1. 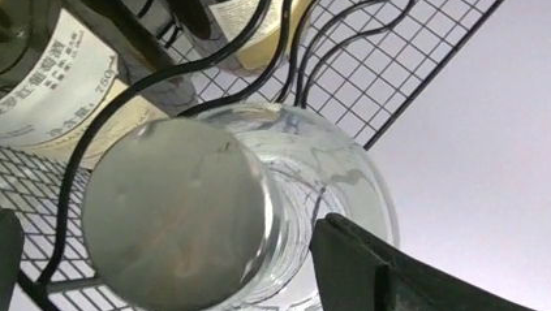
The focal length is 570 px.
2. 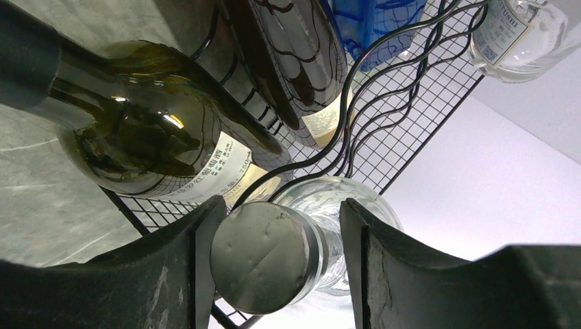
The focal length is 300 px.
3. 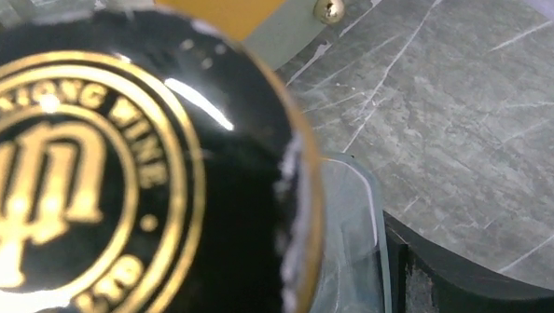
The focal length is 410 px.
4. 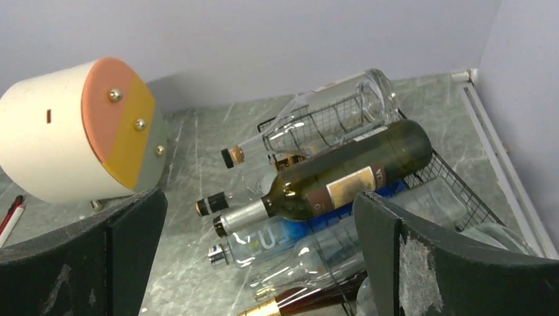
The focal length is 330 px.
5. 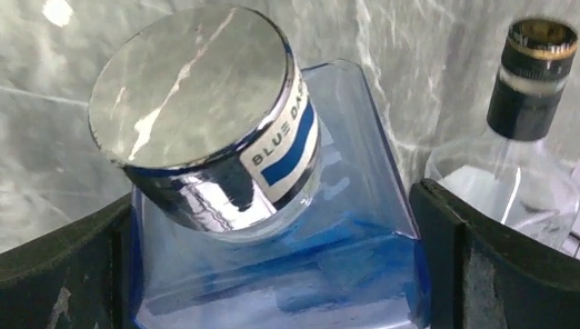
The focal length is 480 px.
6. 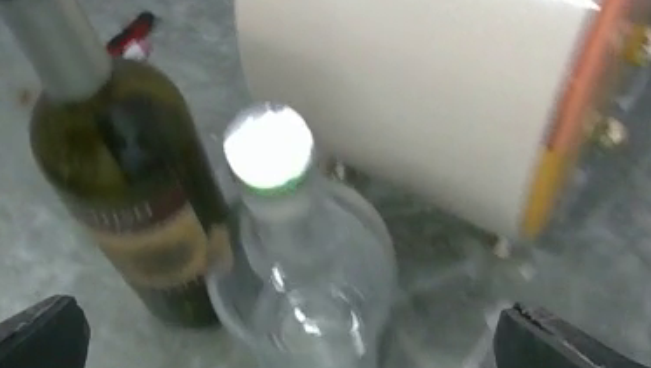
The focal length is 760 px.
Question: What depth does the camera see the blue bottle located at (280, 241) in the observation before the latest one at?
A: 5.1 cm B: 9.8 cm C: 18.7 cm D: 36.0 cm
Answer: B: 9.8 cm

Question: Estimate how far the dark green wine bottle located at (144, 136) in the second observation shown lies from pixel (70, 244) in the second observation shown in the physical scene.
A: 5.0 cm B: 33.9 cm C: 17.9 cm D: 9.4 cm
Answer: C: 17.9 cm

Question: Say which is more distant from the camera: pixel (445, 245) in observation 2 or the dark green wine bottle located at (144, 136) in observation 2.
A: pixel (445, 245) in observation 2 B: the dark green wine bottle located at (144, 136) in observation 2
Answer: A: pixel (445, 245) in observation 2

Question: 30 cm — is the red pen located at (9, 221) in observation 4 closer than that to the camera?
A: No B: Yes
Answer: A: No

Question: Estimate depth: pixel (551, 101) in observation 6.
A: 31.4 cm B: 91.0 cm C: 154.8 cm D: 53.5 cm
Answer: A: 31.4 cm

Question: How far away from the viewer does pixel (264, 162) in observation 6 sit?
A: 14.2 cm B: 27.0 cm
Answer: B: 27.0 cm

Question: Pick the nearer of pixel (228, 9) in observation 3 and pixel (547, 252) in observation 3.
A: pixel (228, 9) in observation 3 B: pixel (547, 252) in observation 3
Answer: A: pixel (228, 9) in observation 3

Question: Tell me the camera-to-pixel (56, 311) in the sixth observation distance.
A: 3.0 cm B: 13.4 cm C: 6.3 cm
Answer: B: 13.4 cm

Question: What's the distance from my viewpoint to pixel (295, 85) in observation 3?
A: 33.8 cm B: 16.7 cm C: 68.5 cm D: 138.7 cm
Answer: A: 33.8 cm

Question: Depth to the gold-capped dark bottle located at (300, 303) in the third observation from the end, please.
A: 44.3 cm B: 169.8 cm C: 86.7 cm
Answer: A: 44.3 cm

